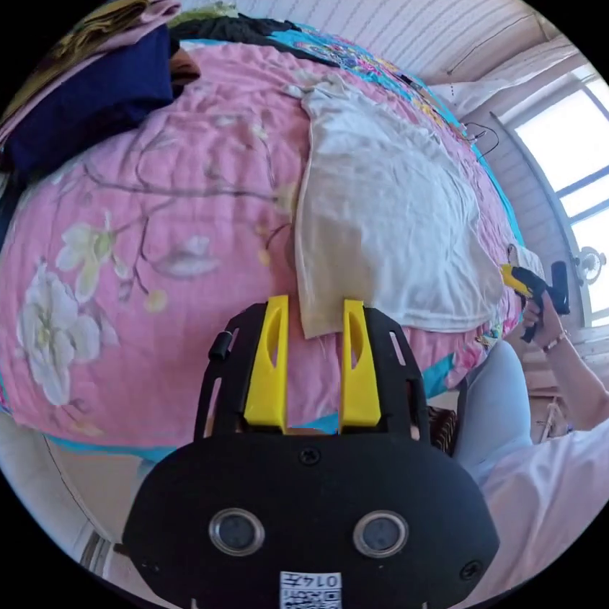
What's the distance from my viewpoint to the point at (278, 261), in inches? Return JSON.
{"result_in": 7.5}

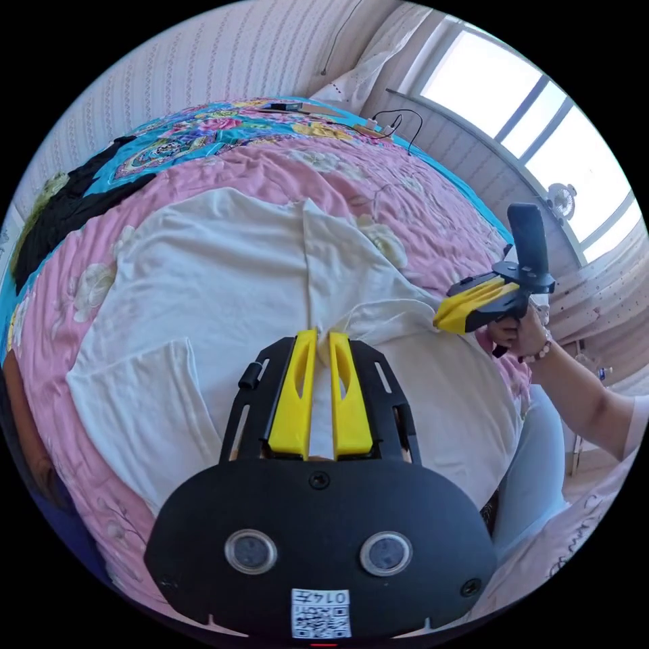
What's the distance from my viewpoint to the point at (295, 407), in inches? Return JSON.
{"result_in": 2.9}

